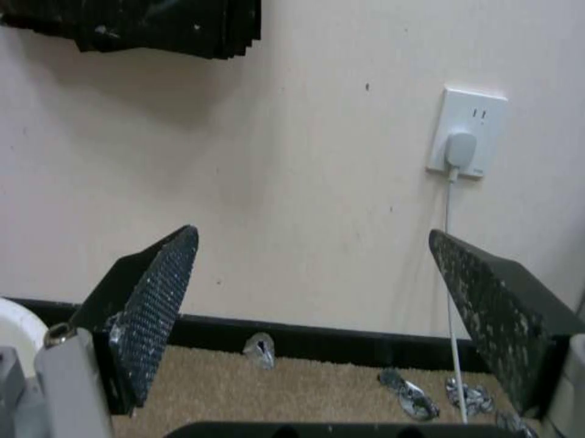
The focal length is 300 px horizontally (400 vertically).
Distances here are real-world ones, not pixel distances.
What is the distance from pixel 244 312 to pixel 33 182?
0.34 metres

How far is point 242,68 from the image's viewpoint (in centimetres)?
36.8

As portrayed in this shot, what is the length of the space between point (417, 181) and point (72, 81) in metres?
0.47

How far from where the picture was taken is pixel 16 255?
0.47 meters

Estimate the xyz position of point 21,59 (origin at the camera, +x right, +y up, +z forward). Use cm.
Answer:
(-34.6, 15.3, 37.1)

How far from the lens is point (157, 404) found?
1.502 ft

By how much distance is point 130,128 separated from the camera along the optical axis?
401mm

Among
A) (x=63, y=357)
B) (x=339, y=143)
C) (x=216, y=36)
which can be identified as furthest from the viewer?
(x=339, y=143)

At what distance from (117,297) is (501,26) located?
1.405 ft

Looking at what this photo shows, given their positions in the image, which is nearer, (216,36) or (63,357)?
(63,357)

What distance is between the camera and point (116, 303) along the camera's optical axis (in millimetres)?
76

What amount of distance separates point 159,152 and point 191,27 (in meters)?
0.17

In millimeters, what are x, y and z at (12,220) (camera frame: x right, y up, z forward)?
(-428, -1, 444)

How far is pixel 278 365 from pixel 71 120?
41.4 centimetres

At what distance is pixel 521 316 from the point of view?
0.08m

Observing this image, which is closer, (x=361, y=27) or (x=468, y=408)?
(x=361, y=27)

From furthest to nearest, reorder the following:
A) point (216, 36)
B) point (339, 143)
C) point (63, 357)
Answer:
point (339, 143)
point (216, 36)
point (63, 357)

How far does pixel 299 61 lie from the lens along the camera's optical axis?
1.170 feet

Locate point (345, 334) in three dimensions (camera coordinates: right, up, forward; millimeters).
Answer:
(87, -147, 504)

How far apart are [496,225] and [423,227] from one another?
0.353 feet

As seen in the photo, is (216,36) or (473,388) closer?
(216,36)

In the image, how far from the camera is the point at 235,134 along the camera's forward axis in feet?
1.31

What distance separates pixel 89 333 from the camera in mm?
69
